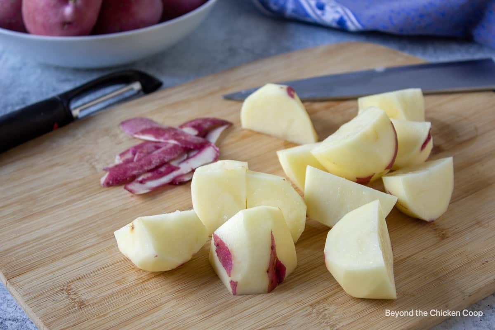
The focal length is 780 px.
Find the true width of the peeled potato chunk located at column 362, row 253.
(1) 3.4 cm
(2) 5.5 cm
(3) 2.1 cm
1
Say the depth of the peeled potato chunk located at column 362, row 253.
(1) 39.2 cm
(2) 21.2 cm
1
